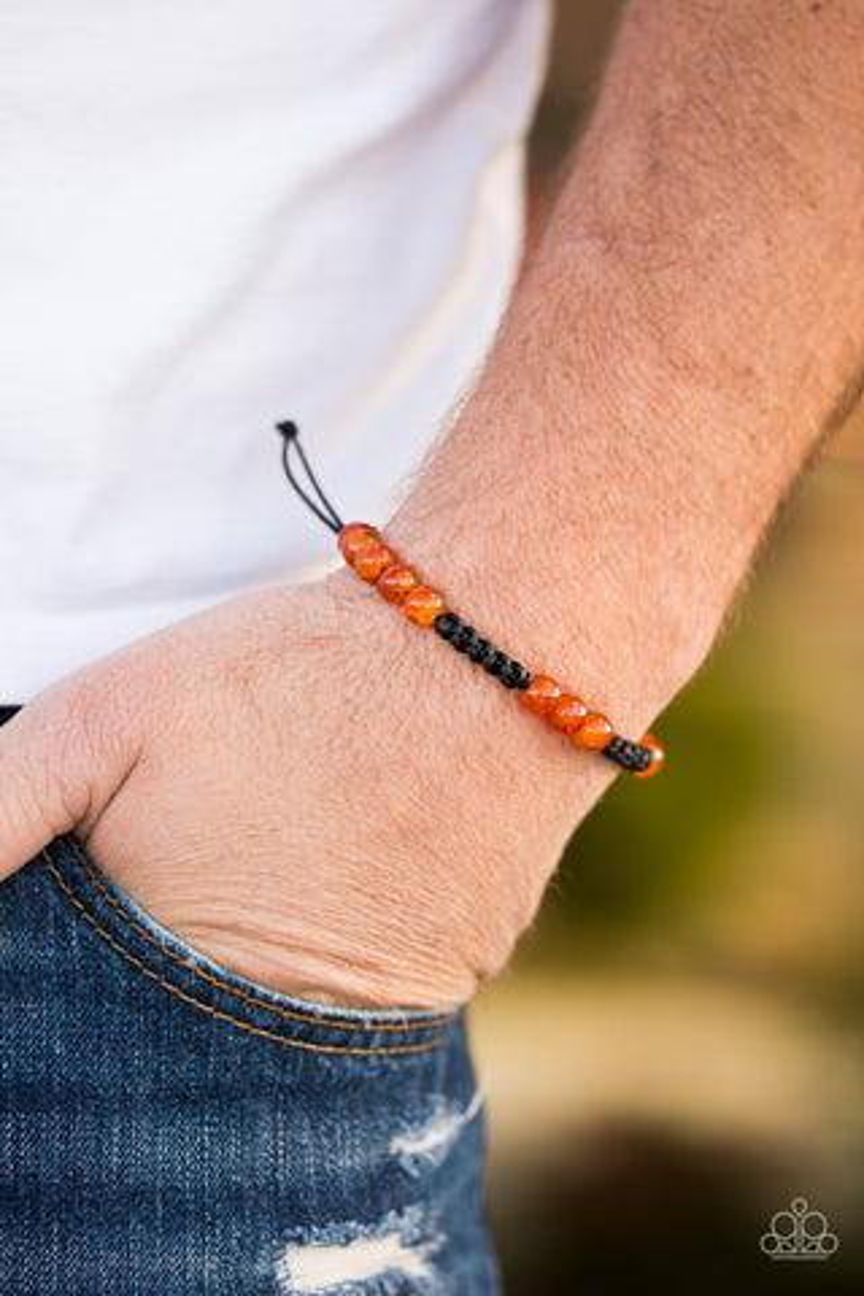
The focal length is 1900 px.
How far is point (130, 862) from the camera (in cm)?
32.9
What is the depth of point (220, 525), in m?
0.365
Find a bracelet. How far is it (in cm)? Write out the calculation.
Location: (465, 635)
Edge pixels: (276, 430), (649, 776)
Apparent size = √((649 - 276)² + (776 - 430)²) = 509 px
Real size ≈ 8.9 cm
Depth = focal length · real size / apparent size = 1900 · 8.9 / 509 = 33.2 cm
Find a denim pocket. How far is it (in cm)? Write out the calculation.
Location: (222, 981)
Edge pixels: (44, 862), (427, 1051)
Apparent size = √((427 - 44)² + (1051 - 862)²) = 427 px
Real size ≈ 7.4 cm
Depth = focal length · real size / apparent size = 1900 · 7.4 / 427 = 32.9 cm
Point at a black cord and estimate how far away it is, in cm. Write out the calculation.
Location: (311, 476)
Edge pixels: (279, 425), (333, 530)
Apparent size = √((333 - 279)² + (530 - 425)²) = 118 px
Real size ≈ 2.3 cm
Depth = focal length · real size / apparent size = 1900 · 2.3 / 118 = 37.0 cm
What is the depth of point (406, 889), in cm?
33.9
